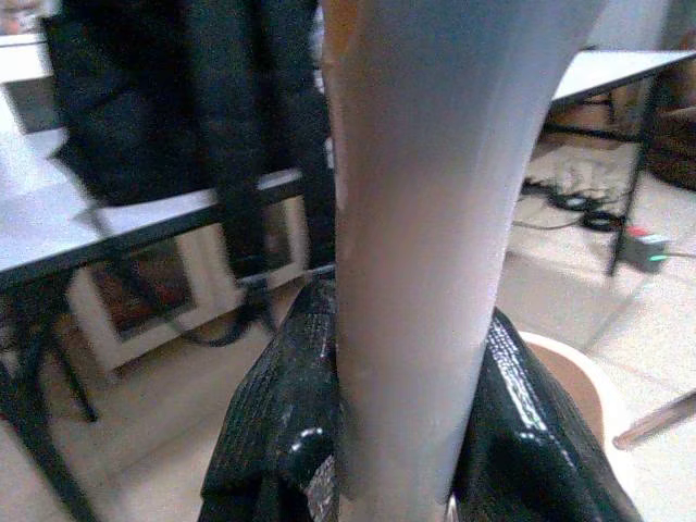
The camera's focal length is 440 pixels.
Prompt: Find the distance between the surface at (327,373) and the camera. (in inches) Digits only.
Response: 2.5

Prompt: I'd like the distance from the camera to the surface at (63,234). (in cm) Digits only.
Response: 40.7

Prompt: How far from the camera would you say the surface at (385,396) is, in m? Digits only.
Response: 0.063

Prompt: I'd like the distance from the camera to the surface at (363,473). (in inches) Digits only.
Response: 2.7

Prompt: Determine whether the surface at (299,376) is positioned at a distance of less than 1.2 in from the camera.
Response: no

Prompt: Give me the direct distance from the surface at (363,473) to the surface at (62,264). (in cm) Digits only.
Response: 40.3

